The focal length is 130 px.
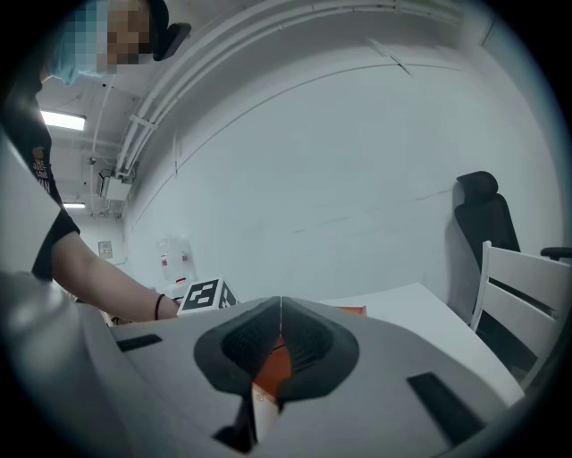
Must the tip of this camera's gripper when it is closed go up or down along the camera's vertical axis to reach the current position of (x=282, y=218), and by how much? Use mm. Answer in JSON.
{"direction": "up", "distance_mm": 108}

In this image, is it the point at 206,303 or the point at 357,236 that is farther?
the point at 357,236

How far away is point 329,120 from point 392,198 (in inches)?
23.57

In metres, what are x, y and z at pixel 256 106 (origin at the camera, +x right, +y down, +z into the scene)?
(-0.232, -0.983, 0.860)

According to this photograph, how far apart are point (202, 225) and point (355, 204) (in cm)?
117.6

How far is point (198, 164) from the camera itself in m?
1.088

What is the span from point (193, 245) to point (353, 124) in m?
1.580

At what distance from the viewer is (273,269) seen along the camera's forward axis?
84.6cm

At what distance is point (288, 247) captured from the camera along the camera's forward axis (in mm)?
809

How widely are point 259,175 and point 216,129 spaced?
746 mm

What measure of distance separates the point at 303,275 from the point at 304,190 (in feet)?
1.652

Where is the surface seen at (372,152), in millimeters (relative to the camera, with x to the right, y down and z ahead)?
(482, -419, 621)

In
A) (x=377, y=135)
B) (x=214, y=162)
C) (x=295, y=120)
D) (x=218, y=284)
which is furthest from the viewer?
(x=214, y=162)

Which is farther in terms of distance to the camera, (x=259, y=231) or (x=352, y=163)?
(x=259, y=231)

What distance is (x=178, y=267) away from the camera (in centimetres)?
103.4

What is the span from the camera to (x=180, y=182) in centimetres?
120.1

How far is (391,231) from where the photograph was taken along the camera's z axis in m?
0.605

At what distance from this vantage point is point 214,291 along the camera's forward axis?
0.173 m

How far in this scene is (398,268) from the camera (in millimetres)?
592

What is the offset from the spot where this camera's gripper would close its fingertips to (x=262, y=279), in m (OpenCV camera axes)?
(-0.152, 0.299, 0.771)

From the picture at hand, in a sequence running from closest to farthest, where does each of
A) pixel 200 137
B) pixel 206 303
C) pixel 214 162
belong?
pixel 206 303 < pixel 214 162 < pixel 200 137

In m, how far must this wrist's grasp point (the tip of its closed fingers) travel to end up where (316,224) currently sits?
0.670

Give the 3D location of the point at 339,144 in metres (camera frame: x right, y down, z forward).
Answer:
(0.310, -0.484, 0.683)

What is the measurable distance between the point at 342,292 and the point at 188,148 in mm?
1941

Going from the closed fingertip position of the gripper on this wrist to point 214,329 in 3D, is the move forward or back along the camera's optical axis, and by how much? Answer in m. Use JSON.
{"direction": "back", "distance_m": 0.050}

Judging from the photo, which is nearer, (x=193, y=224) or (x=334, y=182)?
(x=334, y=182)

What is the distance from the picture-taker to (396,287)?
0.591m
